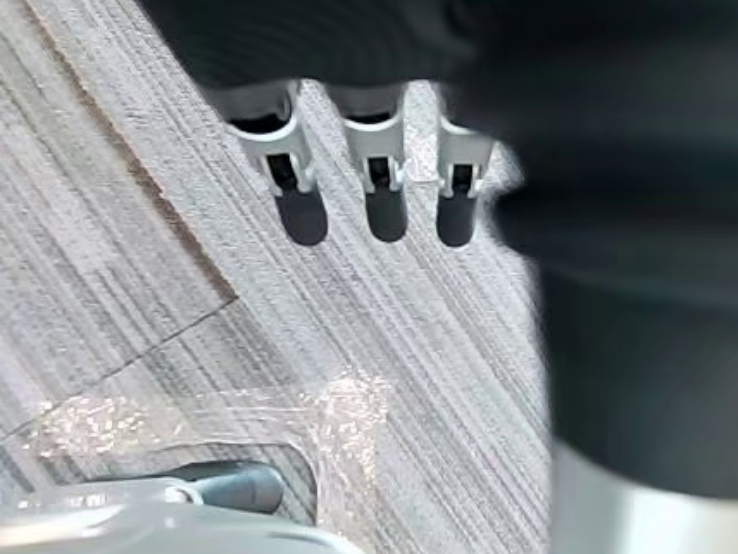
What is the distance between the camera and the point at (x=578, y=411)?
about 69 mm

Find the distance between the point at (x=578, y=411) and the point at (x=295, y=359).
about 499 mm

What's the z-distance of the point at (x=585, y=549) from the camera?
about 73 mm

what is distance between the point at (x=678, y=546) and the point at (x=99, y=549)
about 171 mm

